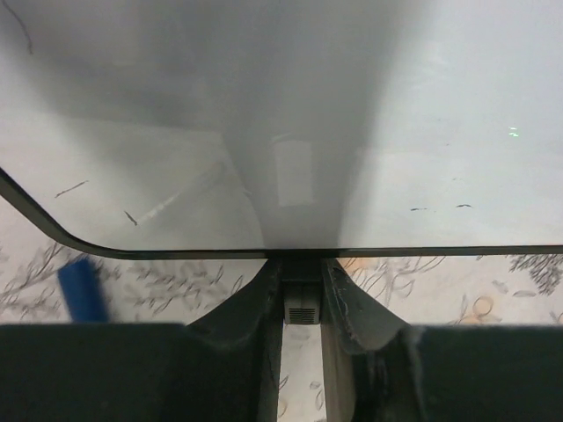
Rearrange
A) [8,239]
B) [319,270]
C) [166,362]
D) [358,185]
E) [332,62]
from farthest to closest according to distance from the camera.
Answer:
[8,239], [319,270], [358,185], [332,62], [166,362]

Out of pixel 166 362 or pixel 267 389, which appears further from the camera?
pixel 267 389

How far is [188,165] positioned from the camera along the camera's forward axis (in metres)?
0.089

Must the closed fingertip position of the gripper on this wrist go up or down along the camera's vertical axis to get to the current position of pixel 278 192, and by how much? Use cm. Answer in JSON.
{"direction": "up", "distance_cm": 2.5}

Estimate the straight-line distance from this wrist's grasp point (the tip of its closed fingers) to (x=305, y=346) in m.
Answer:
0.036

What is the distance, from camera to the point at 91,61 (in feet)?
0.214

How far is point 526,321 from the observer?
15.8 centimetres

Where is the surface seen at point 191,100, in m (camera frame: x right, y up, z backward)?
(-0.017, 0.021, -0.072)

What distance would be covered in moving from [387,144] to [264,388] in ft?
0.180

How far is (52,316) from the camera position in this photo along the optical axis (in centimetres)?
15.1

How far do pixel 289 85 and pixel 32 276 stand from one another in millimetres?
135

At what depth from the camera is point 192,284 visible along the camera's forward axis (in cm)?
15.2

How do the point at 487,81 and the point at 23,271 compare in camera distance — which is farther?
the point at 23,271

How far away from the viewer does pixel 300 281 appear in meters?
0.123

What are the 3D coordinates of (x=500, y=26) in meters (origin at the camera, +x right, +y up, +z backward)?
(0.035, 0.030, -0.059)

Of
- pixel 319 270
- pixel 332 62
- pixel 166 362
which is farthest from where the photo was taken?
pixel 319 270

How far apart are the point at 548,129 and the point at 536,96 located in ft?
0.040

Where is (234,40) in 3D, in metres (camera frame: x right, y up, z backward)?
(-0.007, 0.027, -0.062)

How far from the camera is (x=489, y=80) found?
0.067 meters

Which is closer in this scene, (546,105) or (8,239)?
(546,105)

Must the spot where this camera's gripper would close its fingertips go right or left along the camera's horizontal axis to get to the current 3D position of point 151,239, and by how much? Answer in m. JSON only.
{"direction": "left", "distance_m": 0.048}

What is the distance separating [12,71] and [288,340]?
0.126 meters

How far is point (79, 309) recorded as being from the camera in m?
0.145

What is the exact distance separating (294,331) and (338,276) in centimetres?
4.9

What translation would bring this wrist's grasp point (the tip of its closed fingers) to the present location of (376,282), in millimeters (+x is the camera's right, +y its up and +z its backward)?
(30, -10, -6)

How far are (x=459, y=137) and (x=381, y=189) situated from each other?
23 mm

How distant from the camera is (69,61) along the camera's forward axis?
0.214ft
